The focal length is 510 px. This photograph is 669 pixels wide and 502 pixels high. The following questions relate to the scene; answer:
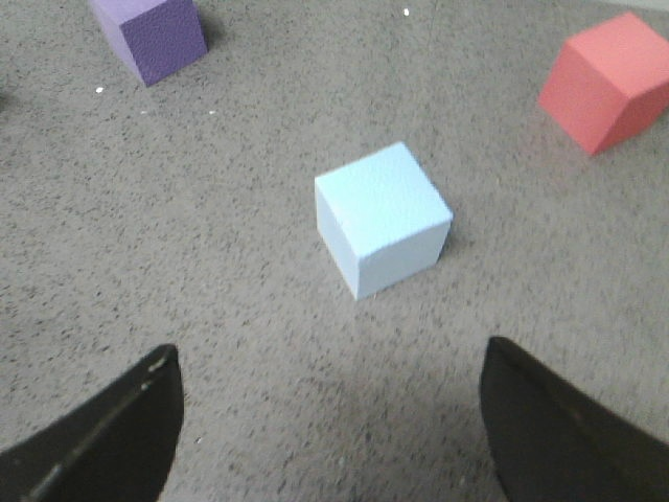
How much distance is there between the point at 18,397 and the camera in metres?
0.301

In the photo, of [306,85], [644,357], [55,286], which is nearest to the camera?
[644,357]

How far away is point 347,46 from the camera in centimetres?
43.9

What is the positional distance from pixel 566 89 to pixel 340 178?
194 millimetres

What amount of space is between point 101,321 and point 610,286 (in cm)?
32.3

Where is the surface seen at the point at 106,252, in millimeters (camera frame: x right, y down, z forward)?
(-150, 9, 346)

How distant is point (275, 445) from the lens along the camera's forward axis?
0.946ft

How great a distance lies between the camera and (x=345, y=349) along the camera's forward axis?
0.314 meters

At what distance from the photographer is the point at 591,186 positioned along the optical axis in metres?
0.369

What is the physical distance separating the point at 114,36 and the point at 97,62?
0.050 m

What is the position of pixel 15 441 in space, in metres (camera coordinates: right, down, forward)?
(-0.177, 0.113, 0.290)

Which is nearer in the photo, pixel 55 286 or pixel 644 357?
pixel 644 357

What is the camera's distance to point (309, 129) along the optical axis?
39.6 cm

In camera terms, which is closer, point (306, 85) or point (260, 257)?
point (260, 257)

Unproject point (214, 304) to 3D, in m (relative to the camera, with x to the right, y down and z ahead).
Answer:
(-0.074, 0.042, 0.328)

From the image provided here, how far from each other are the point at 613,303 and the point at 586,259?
1.26 inches

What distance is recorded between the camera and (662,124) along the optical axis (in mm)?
395

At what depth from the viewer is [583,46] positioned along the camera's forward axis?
1.157 ft

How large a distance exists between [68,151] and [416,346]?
0.289 metres

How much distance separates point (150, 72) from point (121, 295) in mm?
184

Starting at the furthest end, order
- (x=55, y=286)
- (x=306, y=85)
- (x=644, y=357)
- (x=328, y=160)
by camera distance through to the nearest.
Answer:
(x=306, y=85), (x=328, y=160), (x=55, y=286), (x=644, y=357)

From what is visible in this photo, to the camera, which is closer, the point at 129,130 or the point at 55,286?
the point at 55,286

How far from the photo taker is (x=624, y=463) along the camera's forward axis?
0.068m
